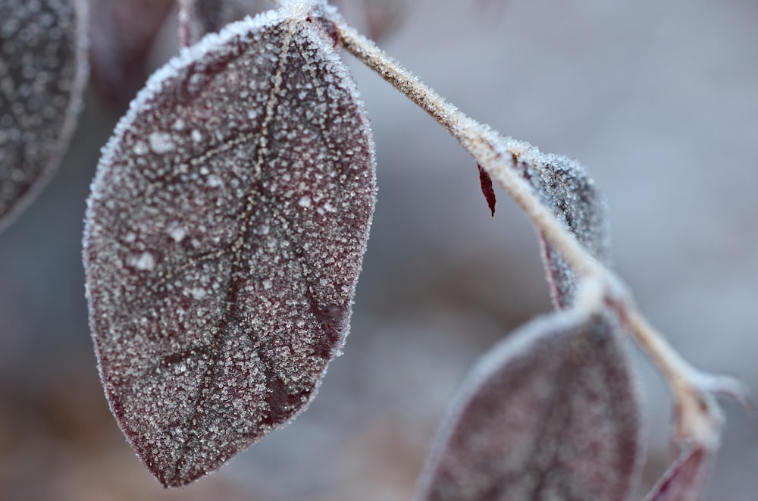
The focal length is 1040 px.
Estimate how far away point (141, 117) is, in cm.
9.0
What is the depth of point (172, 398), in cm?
9.4
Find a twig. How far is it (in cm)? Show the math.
Pixel: (501, 169)
Edges: (337, 14), (719, 430)
Apparent span = sqrt((719 - 337)**2 + (430 - 14)**2) = 565 px
Actual span ~ 4.6 cm
Distance from the camera = focal length * actual span / apparent span = 1040 * 4.6 / 565 = 8.5 cm
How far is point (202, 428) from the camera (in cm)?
9.5
